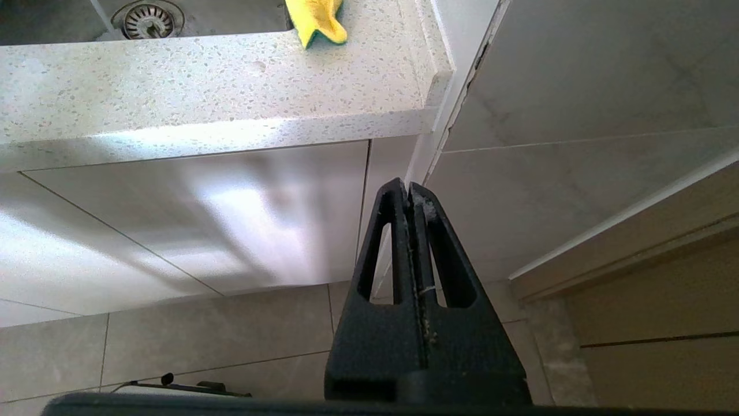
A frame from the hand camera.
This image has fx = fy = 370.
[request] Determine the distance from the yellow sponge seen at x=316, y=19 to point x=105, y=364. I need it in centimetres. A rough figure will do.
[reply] Looks like 129 centimetres.
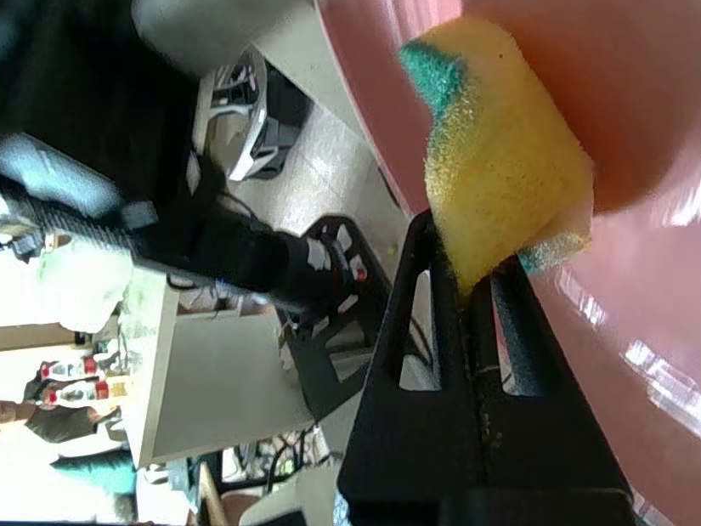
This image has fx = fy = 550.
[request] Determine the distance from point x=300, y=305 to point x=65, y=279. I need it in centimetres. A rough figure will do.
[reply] Looks like 125 centimetres.
